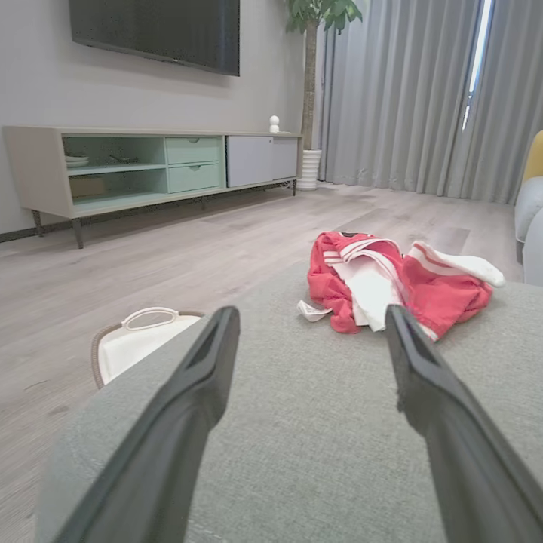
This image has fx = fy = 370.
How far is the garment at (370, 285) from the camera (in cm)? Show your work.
Physical size ≈ 18.4 cm
Opposite edges: (308, 276), (487, 303)
Size in pixels = √((487 - 308)² + (303 - 276)²) = 181 px
Distance from the camera = focal length · physical size / size in pixels = 370 · 18.4 / 181 = 37.6 cm
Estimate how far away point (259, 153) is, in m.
2.579
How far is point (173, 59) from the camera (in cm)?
209.4
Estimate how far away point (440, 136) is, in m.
3.514
